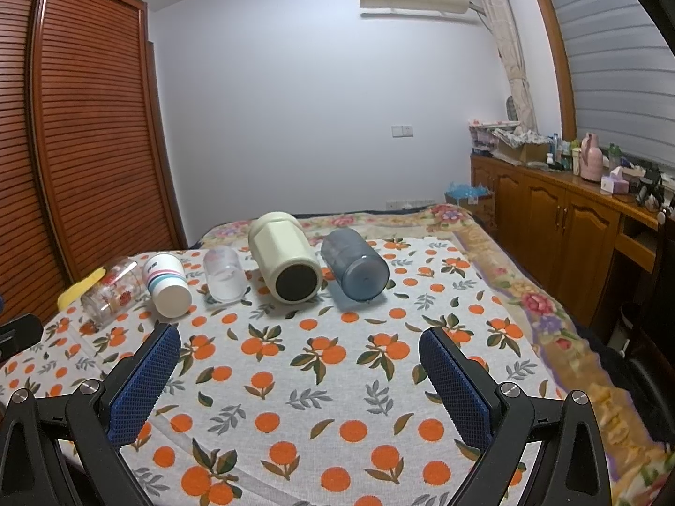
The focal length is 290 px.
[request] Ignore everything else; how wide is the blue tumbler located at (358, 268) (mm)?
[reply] Best guess: 59 millimetres.
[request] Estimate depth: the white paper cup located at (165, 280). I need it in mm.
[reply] I'd estimate 349 millimetres.
